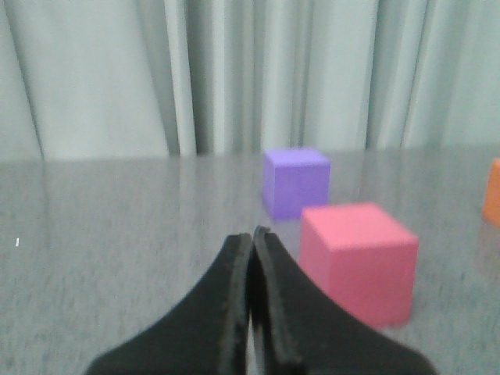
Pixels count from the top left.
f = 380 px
Query: Assuming the pink-red cube near (358, 254) stays put, should the purple cube near (295, 173) be carried down or up in the picture to reach it?
Result: down
Query: Is the purple cube near (295, 173) more than 0.18m wide from edge to edge?
Result: no
Query: Which is it for the purple cube near (295, 173) to reach the pink-red cube near (358, 254): farther from the camera, or closer to it?
Result: closer
Query: Should the pink-red cube near (358, 254) be moved right or left so that it lands in the horizontal middle of the photo?
Result: left
